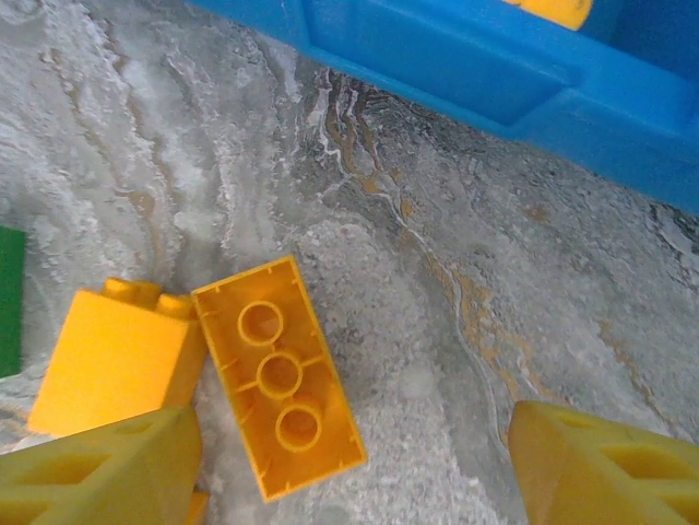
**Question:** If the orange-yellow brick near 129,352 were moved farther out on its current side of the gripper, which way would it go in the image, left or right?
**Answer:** Left

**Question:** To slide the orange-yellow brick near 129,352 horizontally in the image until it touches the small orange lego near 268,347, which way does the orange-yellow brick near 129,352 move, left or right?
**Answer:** Right

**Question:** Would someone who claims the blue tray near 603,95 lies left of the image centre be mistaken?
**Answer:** Yes

